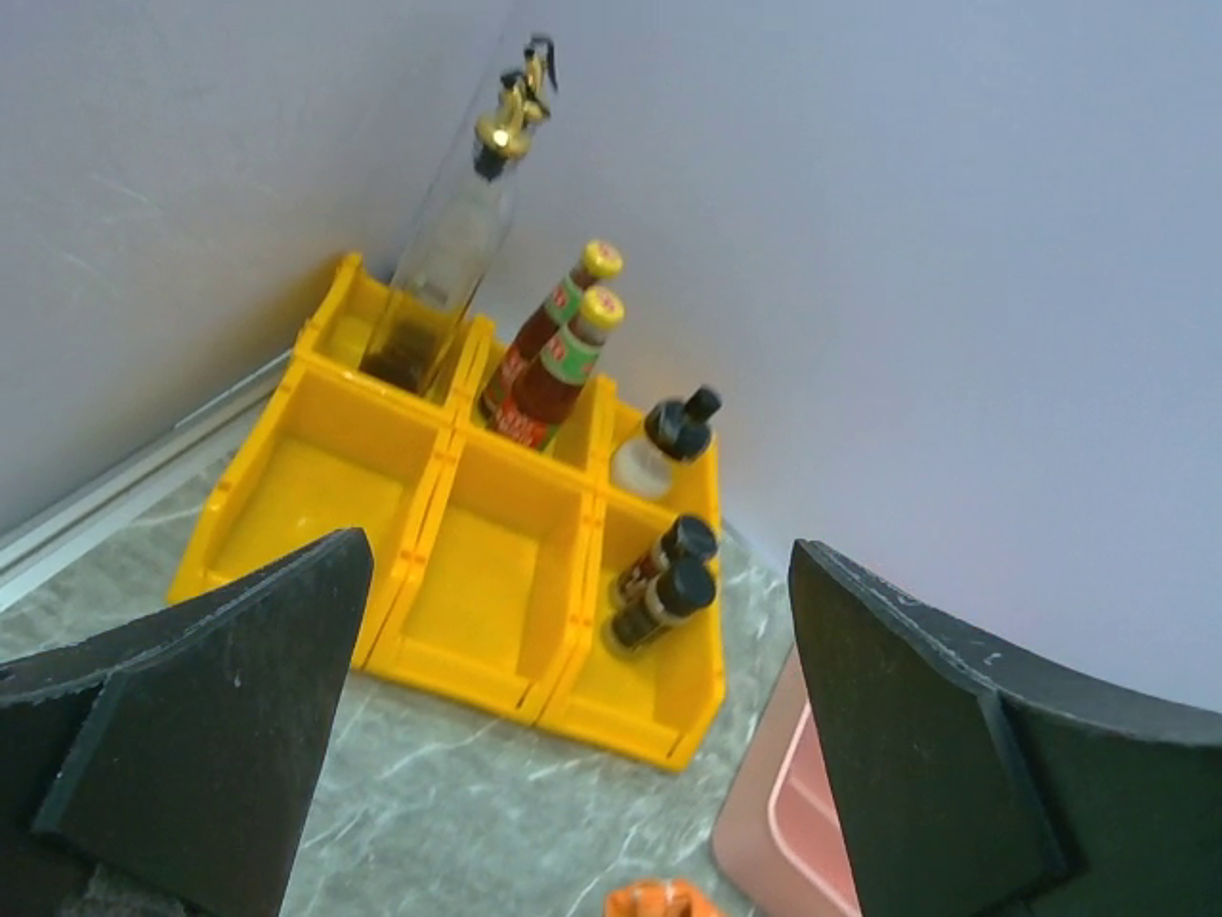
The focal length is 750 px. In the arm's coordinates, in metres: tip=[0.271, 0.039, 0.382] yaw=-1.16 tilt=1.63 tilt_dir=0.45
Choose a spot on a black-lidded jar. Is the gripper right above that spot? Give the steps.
Black-lidded jar: at (684, 591)
Going straight down, the gripper lands at: (220, 915)
Offset right in the picture ≈ 0.223 m
Offset up in the picture ≈ 0.215 m
Picture right, in the arm's axes = (cos(yaw), sin(yaw)) = (cos(-1.16), sin(-1.16)) = (0.399, -0.917)
Picture up, in the arm's axes = (-sin(yaw), cos(yaw)) = (0.917, 0.399)
Move = offset right × picture right + offset up × picture up = 0.223 × (0.399, -0.917) + 0.215 × (0.917, 0.399) = (0.286, -0.119) m
New position = tip + move = (0.271, 0.039) + (0.286, -0.119) = (0.557, -0.080) m
Length of the move = √(0.286² + (-0.119)²) = 0.310 m
Lined up (within 0.02 m)? 0.310 ≥ 0.02, so no
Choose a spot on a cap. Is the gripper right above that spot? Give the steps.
Cap: at (600, 304)
Going straight down, the gripper lands at: (220, 915)
Offset right in the picture ≈ 0.094 m
Offset up in the picture ≈ 0.358 m
Picture right, in the arm's axes = (cos(yaw), sin(yaw)) = (cos(-1.16), sin(-1.16)) = (0.399, -0.917)
Picture up, in the arm's axes = (-sin(yaw), cos(yaw)) = (0.917, 0.399)
Move = offset right × picture right + offset up × picture up = 0.094 × (0.399, -0.917) + 0.358 × (0.917, 0.399) = (0.366, 0.057) m
New position = tip + move = (0.271, 0.039) + (0.366, 0.057) = (0.637, 0.096) m
Length of the move = √(0.366² + 0.057²) = 0.370 m
Lined up (within 0.02 m)? 0.370 ≥ 0.02, so no
